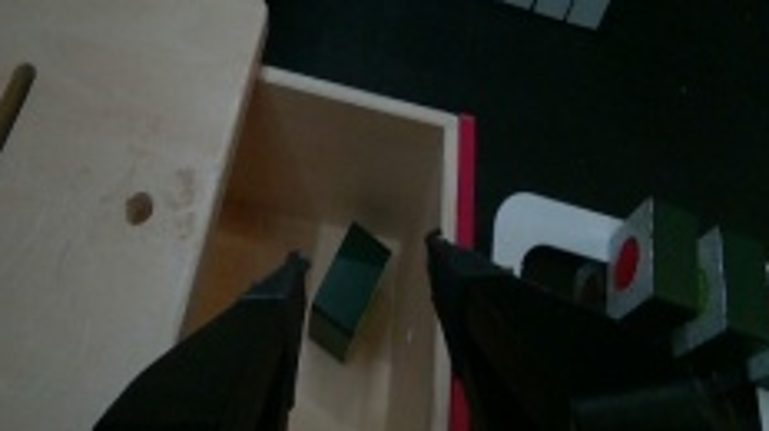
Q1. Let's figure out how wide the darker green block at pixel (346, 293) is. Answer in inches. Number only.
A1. 0.9

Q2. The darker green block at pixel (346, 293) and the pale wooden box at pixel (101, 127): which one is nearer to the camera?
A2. pale wooden box

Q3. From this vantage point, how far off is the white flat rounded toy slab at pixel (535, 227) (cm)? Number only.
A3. 25.7

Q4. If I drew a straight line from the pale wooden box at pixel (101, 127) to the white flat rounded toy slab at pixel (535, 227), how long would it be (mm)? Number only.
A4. 195

